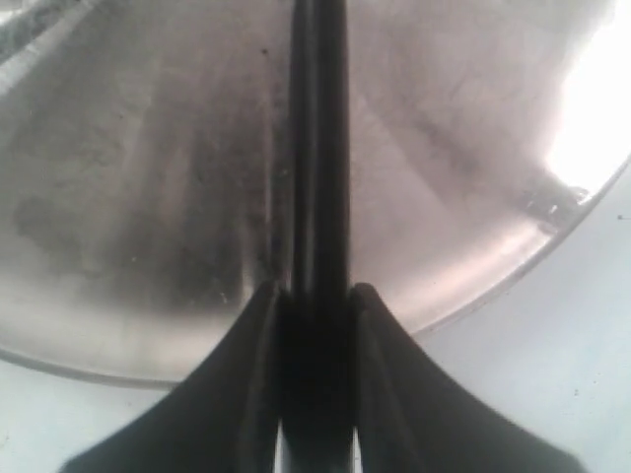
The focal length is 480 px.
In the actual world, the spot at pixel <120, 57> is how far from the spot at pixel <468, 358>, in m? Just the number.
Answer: 0.132
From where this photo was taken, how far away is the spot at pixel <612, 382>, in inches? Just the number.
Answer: 6.5
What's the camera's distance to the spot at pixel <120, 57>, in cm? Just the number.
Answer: 11.8
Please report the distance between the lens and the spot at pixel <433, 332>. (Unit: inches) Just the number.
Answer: 5.9
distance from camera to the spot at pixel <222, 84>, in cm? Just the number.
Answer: 12.3
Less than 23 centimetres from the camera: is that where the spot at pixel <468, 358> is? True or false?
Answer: true
